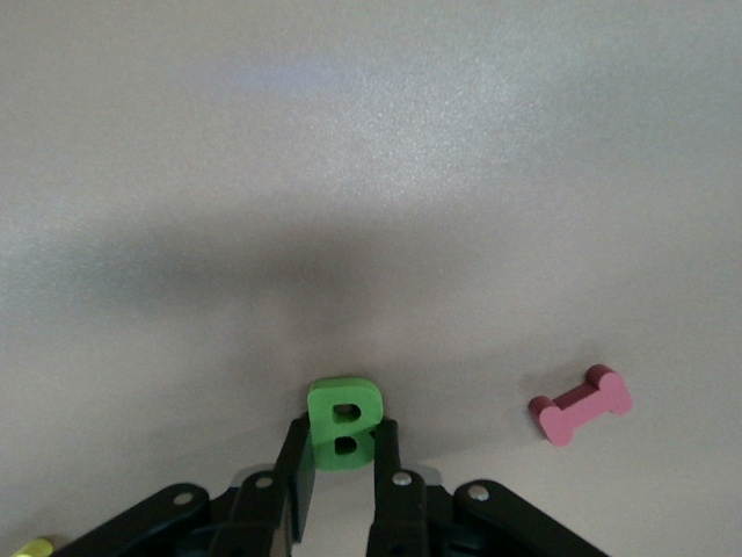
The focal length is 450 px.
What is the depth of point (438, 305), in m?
0.15
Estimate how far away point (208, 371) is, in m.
0.15
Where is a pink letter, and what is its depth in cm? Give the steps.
Position in the image: (580, 405)
Opposite edges: (538, 427), (624, 381)
Apparent size = √((624 − 538)² + (427 − 381)²) = 98 px
Physical size ≈ 3.3 cm
Depth = focal length × physical size ÷ apparent size = 450 × 3.3 ÷ 98 = 15.2 cm
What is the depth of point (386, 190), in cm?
14.3
